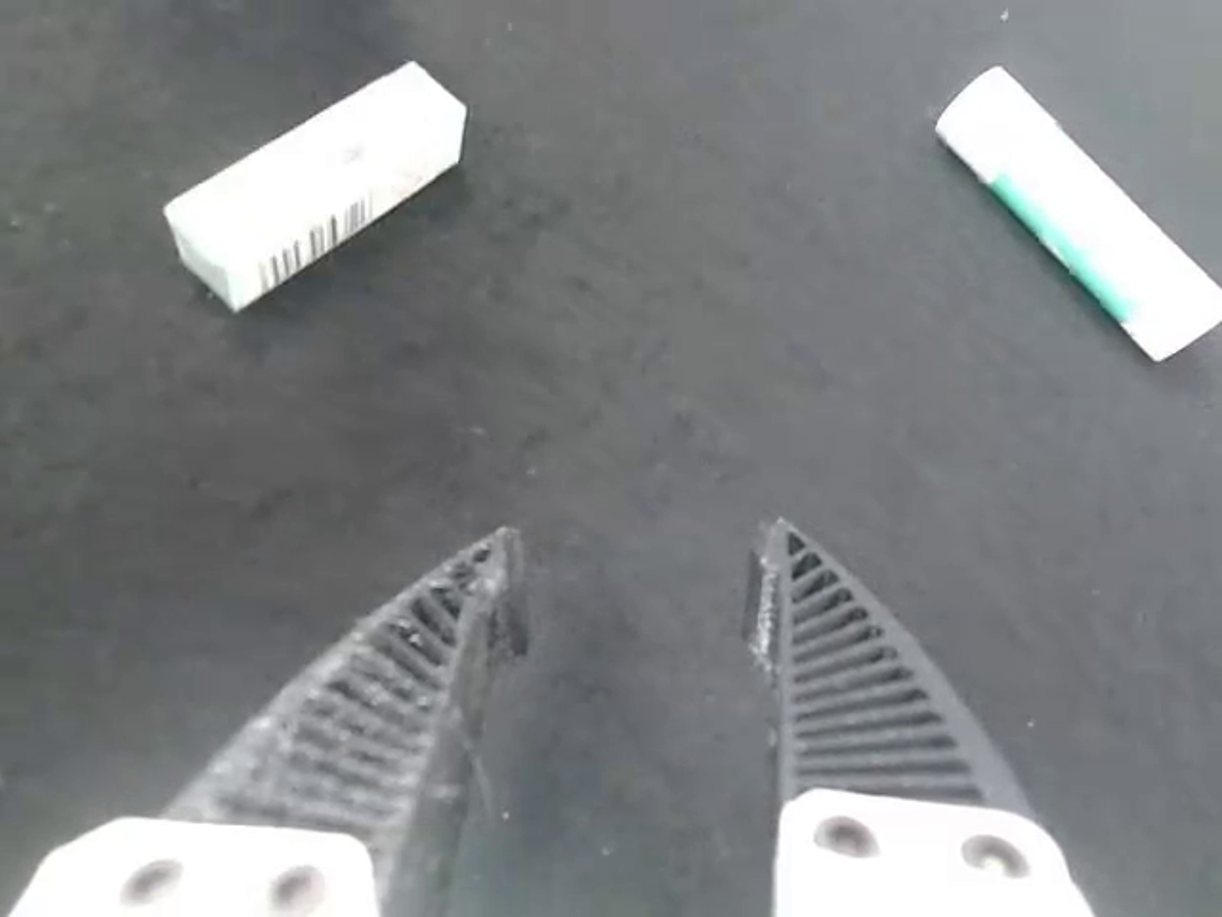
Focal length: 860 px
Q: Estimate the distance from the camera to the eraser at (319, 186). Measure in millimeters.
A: About 160 mm.
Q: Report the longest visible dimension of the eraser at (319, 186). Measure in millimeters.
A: About 61 mm.
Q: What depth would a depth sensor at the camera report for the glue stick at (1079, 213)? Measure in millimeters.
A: About 209 mm.
